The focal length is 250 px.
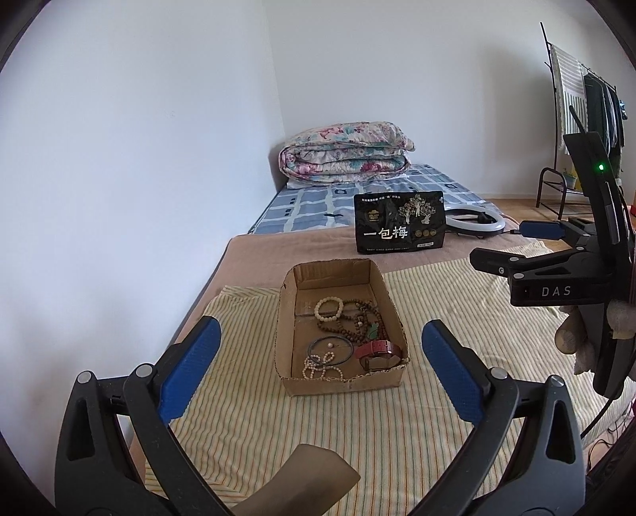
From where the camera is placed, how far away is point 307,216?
3.015 feet

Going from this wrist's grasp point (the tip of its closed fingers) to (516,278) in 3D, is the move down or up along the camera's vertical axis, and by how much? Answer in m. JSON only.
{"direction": "up", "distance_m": 0.018}

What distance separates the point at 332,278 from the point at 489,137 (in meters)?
1.931

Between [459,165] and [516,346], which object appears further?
[459,165]

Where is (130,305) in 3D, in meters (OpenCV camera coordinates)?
(-0.328, 0.096, 0.327)

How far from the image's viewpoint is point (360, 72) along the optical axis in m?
1.358

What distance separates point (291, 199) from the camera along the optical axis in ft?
3.853

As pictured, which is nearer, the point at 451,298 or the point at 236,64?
the point at 451,298

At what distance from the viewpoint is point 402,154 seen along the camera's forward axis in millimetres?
1207

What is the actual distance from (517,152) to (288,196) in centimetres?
198.3

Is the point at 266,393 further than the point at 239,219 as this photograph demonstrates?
No

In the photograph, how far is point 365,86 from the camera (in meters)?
1.411

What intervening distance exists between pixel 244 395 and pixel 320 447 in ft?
0.454

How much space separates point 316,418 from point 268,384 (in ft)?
0.300

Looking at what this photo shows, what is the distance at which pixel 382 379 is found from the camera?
0.269 metres

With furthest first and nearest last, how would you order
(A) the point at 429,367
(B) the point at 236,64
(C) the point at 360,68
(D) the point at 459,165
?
(D) the point at 459,165
(C) the point at 360,68
(B) the point at 236,64
(A) the point at 429,367

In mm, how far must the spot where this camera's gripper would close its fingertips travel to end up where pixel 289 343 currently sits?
267

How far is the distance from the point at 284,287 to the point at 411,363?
0.252 meters

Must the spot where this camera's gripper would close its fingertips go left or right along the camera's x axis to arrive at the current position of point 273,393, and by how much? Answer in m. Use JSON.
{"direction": "left", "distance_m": 0.065}

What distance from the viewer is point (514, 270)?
0.123 m

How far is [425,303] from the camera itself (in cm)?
42.5

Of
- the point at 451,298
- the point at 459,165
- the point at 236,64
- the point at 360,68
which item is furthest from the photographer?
the point at 459,165

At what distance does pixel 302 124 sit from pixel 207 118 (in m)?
1.119

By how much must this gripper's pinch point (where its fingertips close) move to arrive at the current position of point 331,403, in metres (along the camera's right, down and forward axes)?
(0.018, 0.173, 0.155)

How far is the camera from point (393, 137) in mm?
1133

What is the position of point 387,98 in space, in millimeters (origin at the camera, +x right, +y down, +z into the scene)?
(484, -1074, 1443)

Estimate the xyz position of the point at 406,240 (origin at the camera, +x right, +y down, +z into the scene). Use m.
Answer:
(0.217, -0.024, 0.586)
